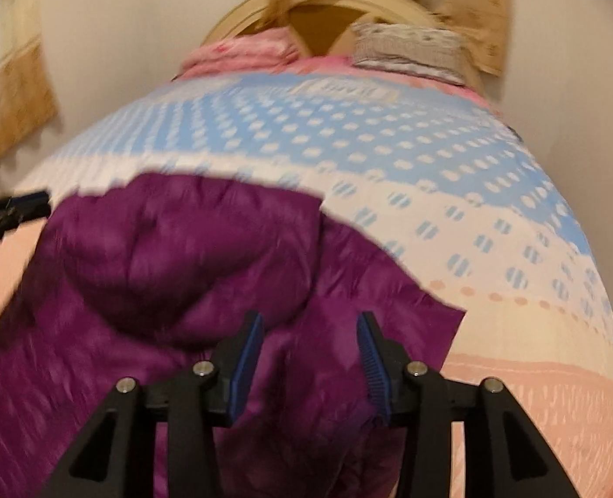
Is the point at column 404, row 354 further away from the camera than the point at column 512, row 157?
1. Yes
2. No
2.

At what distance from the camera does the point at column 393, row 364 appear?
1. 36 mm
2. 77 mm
2.

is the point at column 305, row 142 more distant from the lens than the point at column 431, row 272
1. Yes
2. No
1.

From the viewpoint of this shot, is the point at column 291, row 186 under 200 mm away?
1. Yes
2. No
2.

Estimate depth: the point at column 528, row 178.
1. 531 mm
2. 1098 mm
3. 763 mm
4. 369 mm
4.

